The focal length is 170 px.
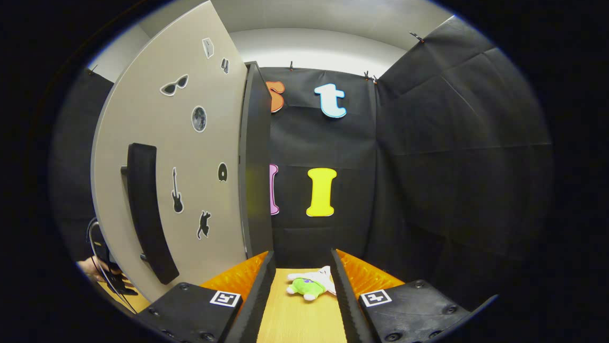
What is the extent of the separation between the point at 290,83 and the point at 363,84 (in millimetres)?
460

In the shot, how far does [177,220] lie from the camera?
0.518ft

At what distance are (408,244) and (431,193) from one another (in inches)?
11.04

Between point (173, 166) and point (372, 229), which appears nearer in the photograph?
point (173, 166)

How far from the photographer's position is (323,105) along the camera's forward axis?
2.848ft

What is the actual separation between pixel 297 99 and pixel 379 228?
91.9cm

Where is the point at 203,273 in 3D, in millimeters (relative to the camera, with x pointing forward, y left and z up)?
(181, 154, -176)

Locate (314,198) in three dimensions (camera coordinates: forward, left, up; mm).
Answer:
(881, -53, -161)

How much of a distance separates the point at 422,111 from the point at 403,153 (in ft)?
0.78

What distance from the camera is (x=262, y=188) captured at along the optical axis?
1.815 feet

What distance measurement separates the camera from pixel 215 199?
26.6 centimetres

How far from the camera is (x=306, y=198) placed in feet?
2.87

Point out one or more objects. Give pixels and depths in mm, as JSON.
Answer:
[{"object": "plush toy", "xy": [311, 285], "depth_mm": 440}]

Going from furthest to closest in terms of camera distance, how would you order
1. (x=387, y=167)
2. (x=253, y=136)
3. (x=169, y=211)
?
1. (x=387, y=167)
2. (x=253, y=136)
3. (x=169, y=211)

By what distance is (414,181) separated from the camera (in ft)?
2.01

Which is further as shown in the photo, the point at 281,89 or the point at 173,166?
the point at 281,89

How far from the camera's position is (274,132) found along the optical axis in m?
0.84

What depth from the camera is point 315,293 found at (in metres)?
0.41
